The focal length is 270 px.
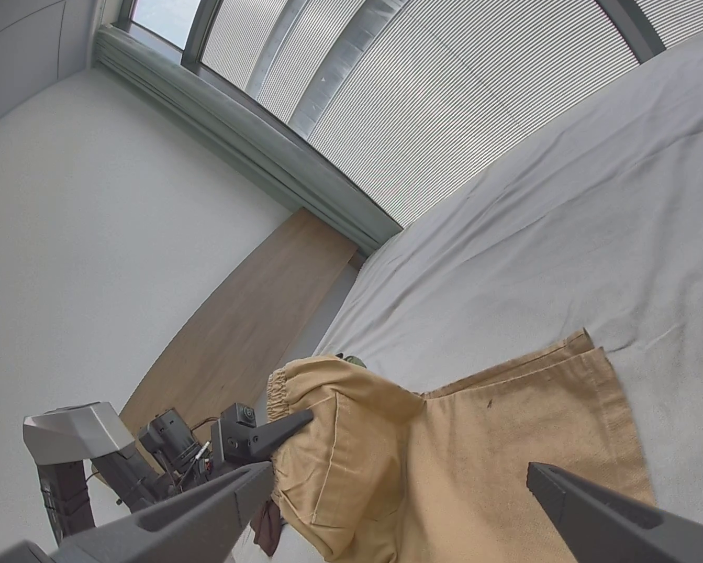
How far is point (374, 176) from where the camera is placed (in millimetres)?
1358

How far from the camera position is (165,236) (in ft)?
3.71

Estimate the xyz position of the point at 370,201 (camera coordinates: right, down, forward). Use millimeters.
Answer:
(90, -408, 1389)

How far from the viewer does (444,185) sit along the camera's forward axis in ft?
4.00

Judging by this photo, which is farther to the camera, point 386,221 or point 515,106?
point 386,221

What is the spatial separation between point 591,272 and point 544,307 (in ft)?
0.24

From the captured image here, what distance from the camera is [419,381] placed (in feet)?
1.30

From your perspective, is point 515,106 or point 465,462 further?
point 515,106

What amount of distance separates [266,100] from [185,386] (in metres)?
1.41

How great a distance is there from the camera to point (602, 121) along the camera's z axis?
438 mm

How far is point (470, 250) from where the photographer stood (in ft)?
1.82

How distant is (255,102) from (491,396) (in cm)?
172.9

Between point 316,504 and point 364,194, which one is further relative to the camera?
point 364,194

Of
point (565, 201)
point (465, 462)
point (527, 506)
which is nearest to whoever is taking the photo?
point (527, 506)

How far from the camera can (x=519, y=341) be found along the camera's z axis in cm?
27.5

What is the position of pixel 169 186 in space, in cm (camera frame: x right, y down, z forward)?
(-92.2, -49.7, 125.3)

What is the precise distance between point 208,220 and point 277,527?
1.29 metres

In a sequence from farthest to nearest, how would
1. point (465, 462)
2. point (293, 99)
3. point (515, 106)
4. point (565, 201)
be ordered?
1. point (293, 99)
2. point (515, 106)
3. point (565, 201)
4. point (465, 462)

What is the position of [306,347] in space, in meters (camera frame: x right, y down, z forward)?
(-0.196, 0.275, 1.140)

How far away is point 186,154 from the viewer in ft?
4.57

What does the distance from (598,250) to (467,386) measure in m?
0.24

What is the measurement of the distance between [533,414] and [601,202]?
0.33 m

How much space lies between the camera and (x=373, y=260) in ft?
4.59
